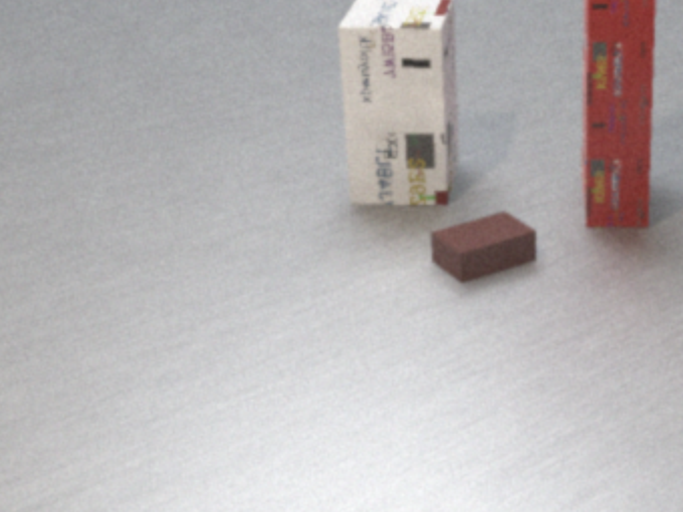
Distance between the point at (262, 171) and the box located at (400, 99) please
14.0 centimetres.
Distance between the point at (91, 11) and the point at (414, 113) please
58.7 centimetres.
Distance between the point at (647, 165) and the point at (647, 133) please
2.1 centimetres.
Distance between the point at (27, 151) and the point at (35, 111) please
8.6 centimetres.
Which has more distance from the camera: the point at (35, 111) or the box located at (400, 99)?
The point at (35, 111).
